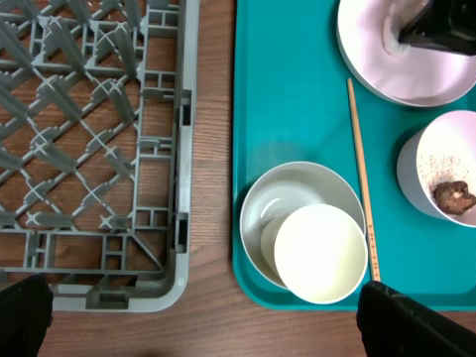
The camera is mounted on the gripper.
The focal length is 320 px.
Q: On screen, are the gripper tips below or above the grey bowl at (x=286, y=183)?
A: Below
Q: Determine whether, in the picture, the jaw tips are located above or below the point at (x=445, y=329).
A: Above
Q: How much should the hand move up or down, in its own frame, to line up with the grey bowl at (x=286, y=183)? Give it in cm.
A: Down by 7.8 centimetres
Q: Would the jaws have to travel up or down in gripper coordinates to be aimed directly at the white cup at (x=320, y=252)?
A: Down
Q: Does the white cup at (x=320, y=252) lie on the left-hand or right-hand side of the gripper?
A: Right
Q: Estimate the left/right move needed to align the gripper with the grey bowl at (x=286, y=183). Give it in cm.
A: Right by 8.2 centimetres
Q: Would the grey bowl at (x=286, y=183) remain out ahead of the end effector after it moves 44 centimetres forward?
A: No
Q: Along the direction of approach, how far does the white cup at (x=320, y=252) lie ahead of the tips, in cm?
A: 13.1 centimetres
